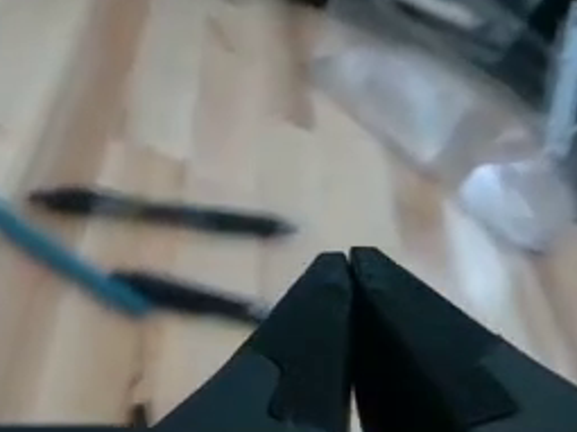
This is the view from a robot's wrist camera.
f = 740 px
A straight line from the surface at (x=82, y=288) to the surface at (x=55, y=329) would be 2.5 cm long.
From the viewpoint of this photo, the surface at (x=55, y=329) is 29.5 cm away.
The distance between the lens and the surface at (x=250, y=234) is 39.0 cm.
